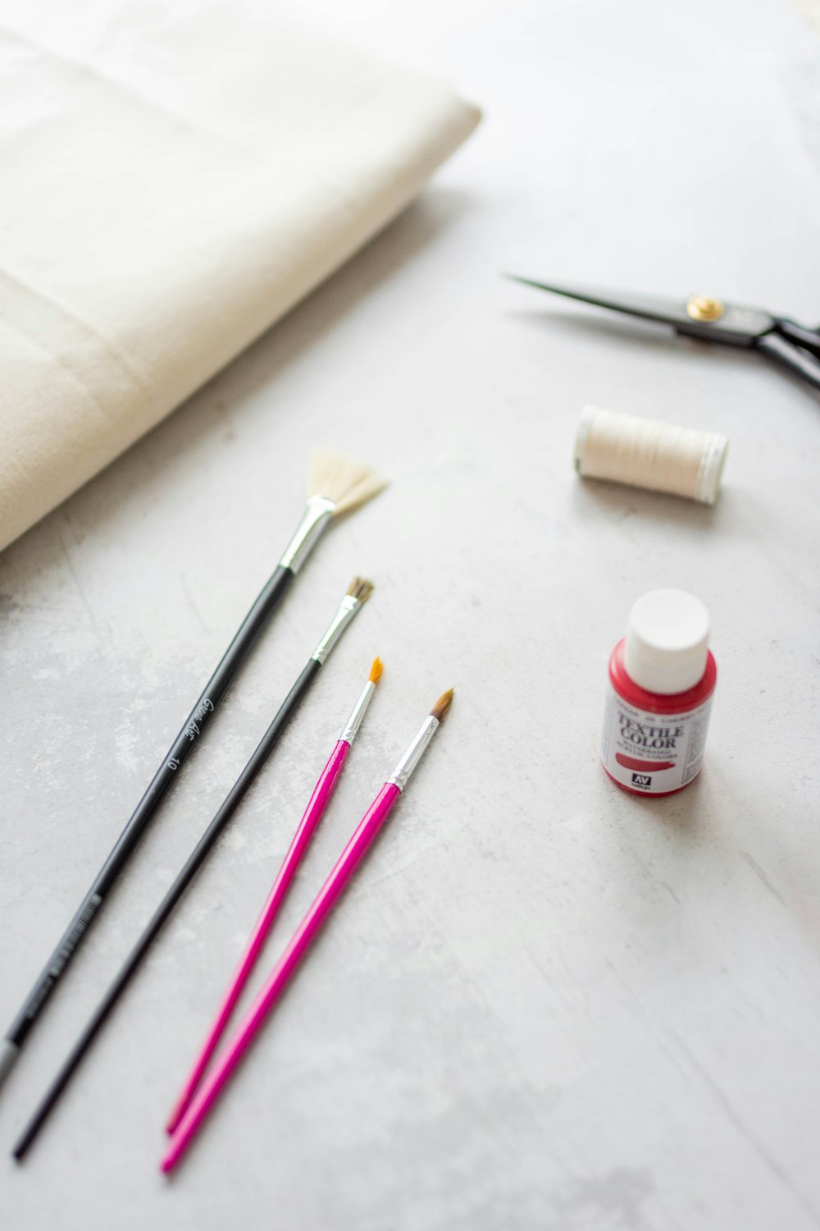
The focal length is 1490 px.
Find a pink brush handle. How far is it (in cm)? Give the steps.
Position in the image: (262, 921)
Endpoints: (170, 1132), (343, 740)
Size in the image = √((343 − 170)² + (1132 − 740)²) = 428 px
Physical size ≈ 12.8 cm
Depth = focal length × physical size / size in the image = 1490 × 12.8 / 428 = 44.6 cm
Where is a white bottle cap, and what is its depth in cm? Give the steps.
Position in the image: (667, 642)
Endpoints: (659, 692), (674, 590)
Size in the image = √((674 − 659)² + (692 − 590)²) = 103 px
Physical size ≈ 2.9 cm
Depth = focal length × physical size / size in the image = 1490 × 2.9 / 103 = 42.0 cm
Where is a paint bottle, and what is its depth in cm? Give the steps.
Position in the image: (660, 696)
Endpoints: (645, 794), (675, 590)
Size in the image = √((675 − 645)² + (794 − 590)²) = 206 px
Physical size ≈ 5.9 cm
Depth = focal length × physical size / size in the image = 1490 × 5.9 / 206 = 42.7 cm
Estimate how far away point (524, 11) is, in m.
0.734
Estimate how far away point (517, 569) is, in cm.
52.2
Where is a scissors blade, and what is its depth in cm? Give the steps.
Position in the image: (667, 313)
Endpoints: (507, 276), (766, 332)
Size in the image = √((766 − 507)² + (332 − 276)²) = 265 px
Physical size ≈ 10.2 cm
Depth = focal length × physical size / size in the image = 1490 × 10.2 / 265 = 57.4 cm
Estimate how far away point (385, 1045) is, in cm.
42.1
